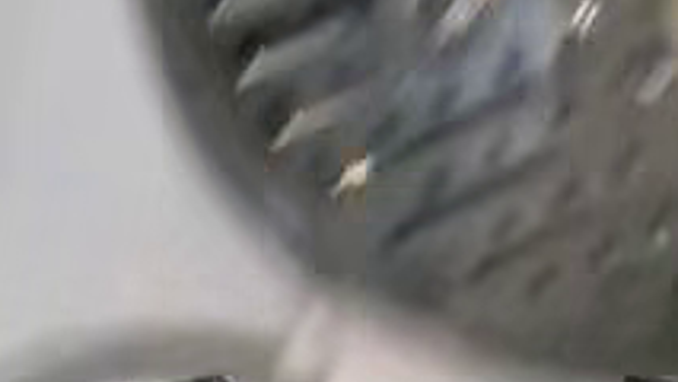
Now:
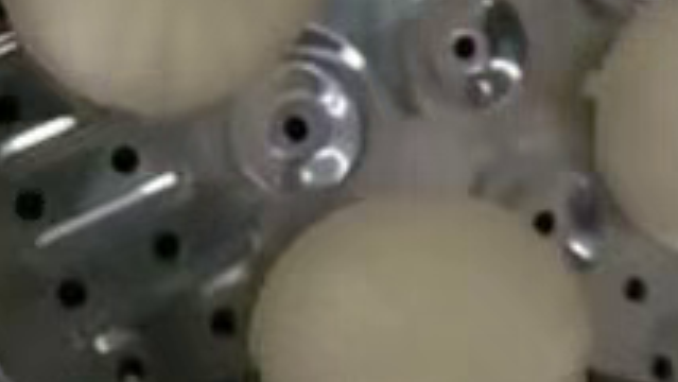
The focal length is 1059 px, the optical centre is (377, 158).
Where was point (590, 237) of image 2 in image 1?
[655, 80]
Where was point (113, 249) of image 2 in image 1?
[303, 75]
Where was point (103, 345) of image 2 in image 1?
[297, 143]
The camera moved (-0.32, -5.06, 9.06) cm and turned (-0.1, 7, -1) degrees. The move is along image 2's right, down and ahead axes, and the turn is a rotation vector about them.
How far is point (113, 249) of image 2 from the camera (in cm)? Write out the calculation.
Same point in image 1: (303, 75)
Lens distortion: small
Without the rotation = (303, 75) rotated by (0.1, -7, 1) degrees = (173, 69)
Parallax in y = 69 - 249 = -180 px
Pixels from centre = 69 - 158 = -89 px
Depth = (focal length × move down - pixels from centre × move ahead) / parallax = (1059 × (-5.06) - (-89) × 9.06) / (-180) = (-5358.54 - (-806.34)) / (-180) = -4552.2 / (-180) = 25.3 cm
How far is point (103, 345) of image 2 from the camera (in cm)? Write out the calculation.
Same point in image 1: (297, 143)
Lens distortion: small
Without the rotation = (297, 143) rotated by (0.1, -7, 1) degrees = (165, 138)
Parallax in y = 138 - 345 = -207 px
Pixels from centre = 138 - 158 = -20 px
Depth = (focal length × move down - pixels from centre × move ahead) / parallax = (1059 × (-5.06) - (-20) × 9.06) / (-207) = (-5358.54 - (-181.2)) / (-207) = -5177.34 / (-207) = 25.0 cm
